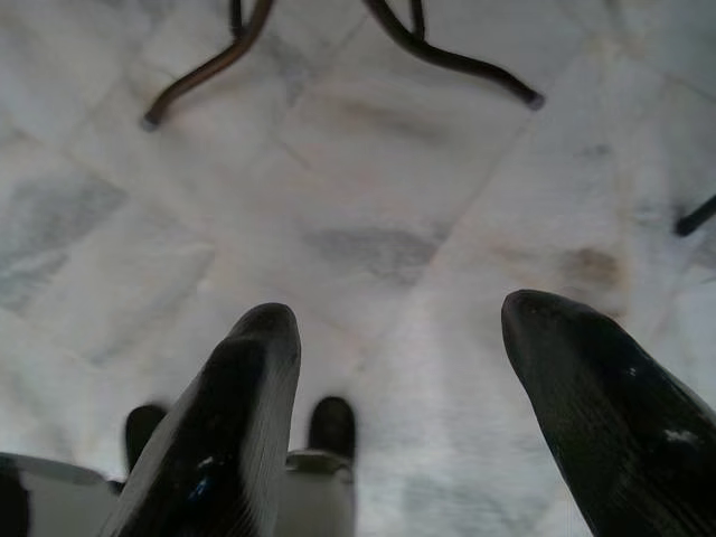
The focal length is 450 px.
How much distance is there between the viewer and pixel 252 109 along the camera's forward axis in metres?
0.699

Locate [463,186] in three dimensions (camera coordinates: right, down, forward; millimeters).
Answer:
(154, -116, 660)

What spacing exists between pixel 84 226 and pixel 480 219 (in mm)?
586

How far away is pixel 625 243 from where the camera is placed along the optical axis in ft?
2.112

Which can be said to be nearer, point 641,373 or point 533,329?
point 641,373

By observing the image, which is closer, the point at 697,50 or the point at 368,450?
the point at 368,450

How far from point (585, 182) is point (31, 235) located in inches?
32.61

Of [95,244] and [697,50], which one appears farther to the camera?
[697,50]

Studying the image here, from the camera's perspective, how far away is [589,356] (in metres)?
0.069

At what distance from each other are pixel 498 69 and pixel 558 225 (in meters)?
0.232

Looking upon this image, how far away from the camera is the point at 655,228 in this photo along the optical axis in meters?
0.649

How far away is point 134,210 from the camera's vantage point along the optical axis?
2.213ft

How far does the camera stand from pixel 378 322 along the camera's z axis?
24.67 inches

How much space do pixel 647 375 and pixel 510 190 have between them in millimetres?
633

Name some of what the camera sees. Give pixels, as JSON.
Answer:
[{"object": "marble floor", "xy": [369, 190]}]

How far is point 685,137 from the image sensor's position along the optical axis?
702 mm

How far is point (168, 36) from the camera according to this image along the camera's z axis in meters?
0.787

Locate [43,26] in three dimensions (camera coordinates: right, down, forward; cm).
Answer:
(-57.8, -44.0, 82.9)
